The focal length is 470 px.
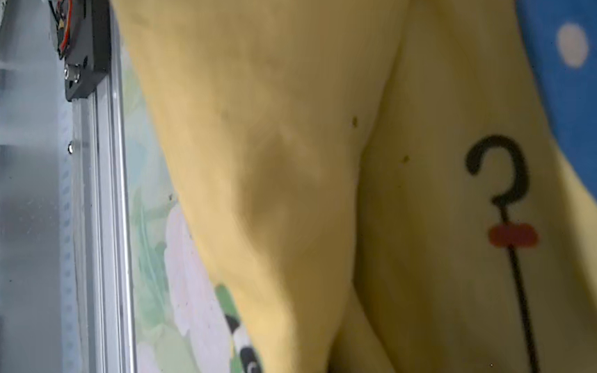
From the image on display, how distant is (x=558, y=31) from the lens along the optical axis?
72 mm

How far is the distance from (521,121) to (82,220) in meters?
0.30

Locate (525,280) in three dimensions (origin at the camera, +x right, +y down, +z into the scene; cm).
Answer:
(4.0, 1.5, 8.9)

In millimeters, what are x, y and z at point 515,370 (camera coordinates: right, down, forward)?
(39, 30, 93)

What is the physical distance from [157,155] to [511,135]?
17.6 centimetres

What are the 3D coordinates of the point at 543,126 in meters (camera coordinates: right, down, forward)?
(0.040, -0.010, 0.079)

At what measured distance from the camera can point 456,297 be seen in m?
0.10

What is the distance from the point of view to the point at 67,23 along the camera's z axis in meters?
0.30

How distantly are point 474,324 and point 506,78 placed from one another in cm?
4.5

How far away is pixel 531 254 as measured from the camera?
0.284 feet

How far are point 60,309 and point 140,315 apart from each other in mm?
157

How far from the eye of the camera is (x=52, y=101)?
0.39 m

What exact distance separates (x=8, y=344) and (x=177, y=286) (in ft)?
1.42

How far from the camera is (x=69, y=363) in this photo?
33.8cm

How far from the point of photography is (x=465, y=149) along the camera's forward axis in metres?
0.09

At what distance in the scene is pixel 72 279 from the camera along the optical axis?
0.34 m

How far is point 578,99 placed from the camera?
0.237ft
